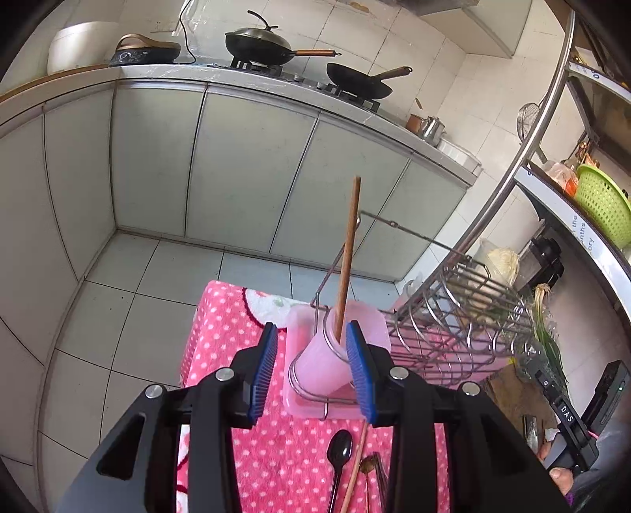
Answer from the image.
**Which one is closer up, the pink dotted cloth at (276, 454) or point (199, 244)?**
pink dotted cloth at (276, 454)

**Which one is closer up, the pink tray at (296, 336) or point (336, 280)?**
pink tray at (296, 336)

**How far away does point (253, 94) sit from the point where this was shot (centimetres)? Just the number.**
62.3

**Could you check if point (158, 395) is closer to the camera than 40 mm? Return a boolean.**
false

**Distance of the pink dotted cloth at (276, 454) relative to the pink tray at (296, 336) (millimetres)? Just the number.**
165

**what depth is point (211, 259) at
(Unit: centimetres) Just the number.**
104.4

